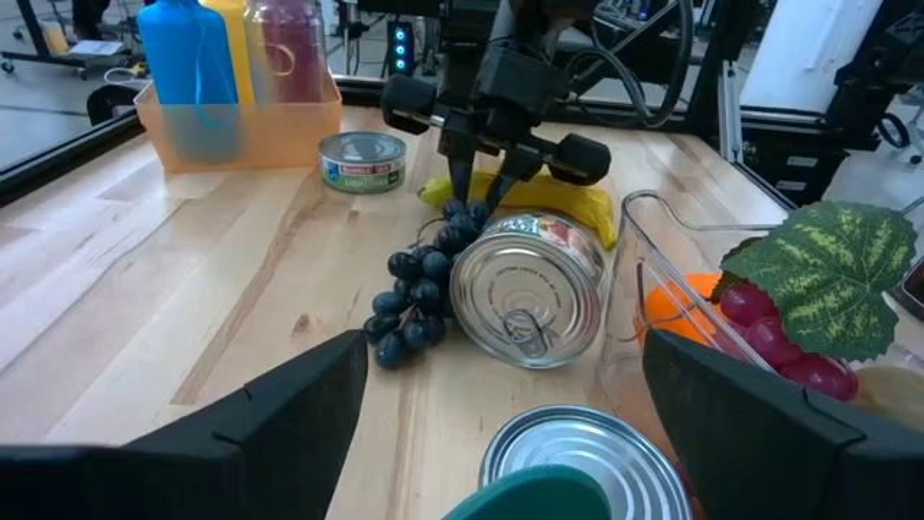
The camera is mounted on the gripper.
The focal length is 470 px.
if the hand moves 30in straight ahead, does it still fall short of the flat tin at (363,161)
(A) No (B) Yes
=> A
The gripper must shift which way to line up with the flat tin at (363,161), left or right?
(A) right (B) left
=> B
